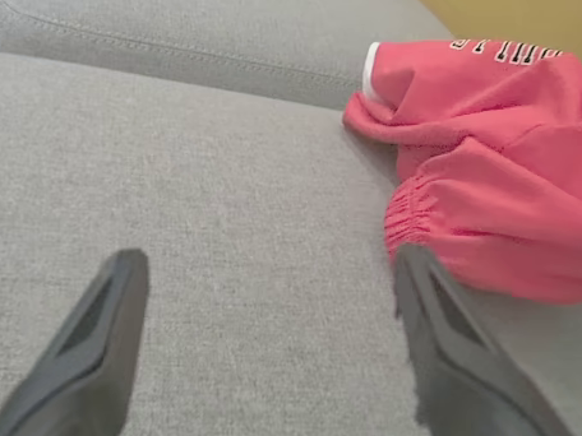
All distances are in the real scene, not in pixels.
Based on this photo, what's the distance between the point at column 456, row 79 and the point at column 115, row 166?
0.179 m
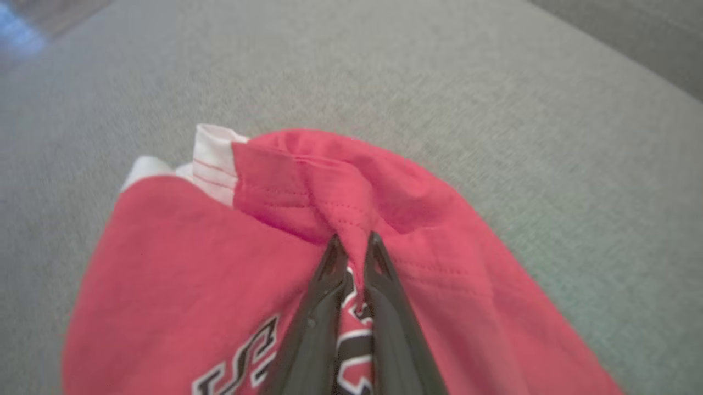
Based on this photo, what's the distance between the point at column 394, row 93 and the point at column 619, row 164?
0.118 m
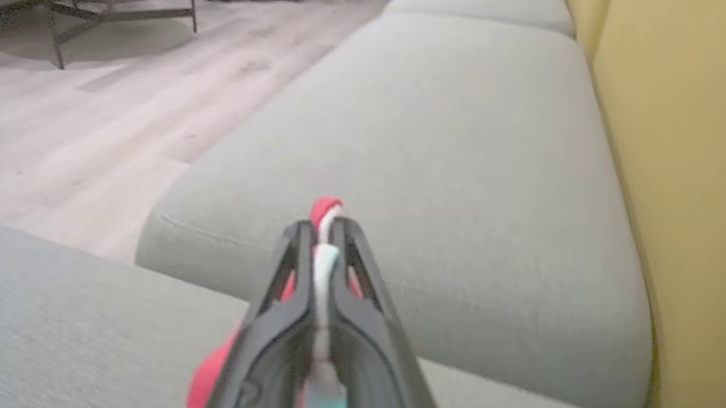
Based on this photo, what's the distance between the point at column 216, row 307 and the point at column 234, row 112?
1.319 m
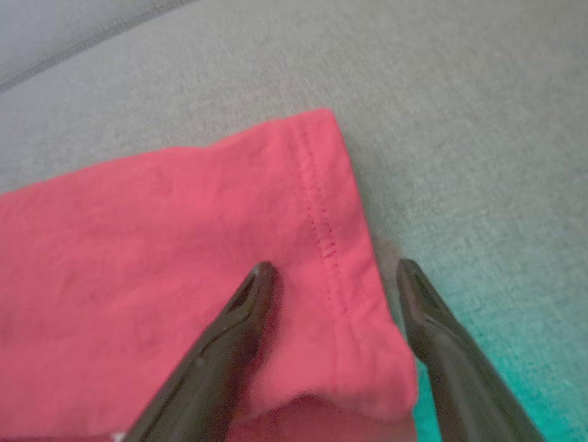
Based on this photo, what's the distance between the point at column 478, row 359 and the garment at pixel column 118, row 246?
0.125 m
